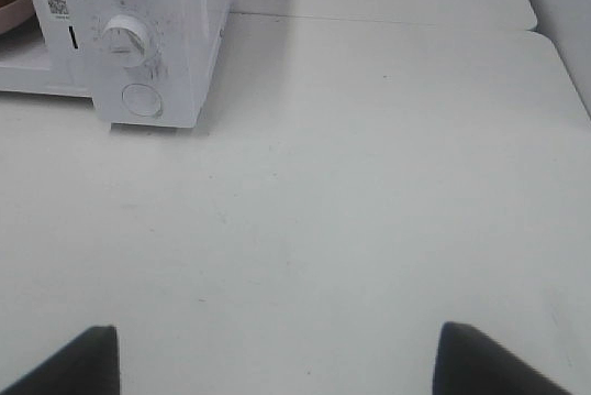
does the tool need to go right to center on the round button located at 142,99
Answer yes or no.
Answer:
no
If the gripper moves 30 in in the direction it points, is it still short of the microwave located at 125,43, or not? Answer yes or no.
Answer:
no
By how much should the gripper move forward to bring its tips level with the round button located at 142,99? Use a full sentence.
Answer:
The forward offset of the round button located at 142,99 from the gripper's fingertips along the approach axis is 40.4 cm.
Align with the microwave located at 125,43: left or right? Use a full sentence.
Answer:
To center on the microwave located at 125,43, the arm must translate left.
